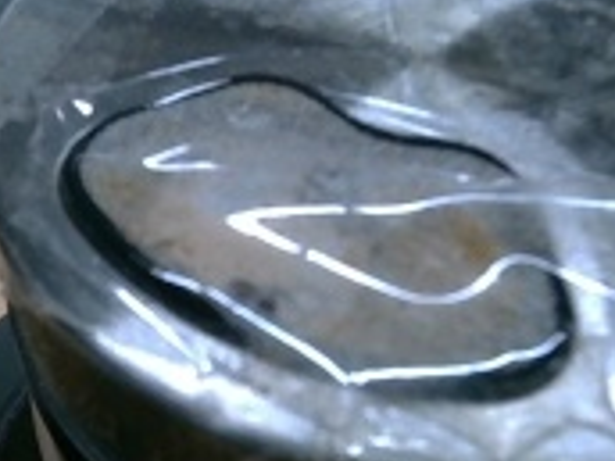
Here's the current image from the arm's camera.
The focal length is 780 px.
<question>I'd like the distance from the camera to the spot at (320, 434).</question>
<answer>0.05 m</answer>
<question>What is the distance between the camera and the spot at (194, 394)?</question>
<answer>0.05 m</answer>
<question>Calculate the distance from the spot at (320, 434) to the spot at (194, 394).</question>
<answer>0.01 m</answer>
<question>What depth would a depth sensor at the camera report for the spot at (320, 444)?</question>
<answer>0.05 m</answer>
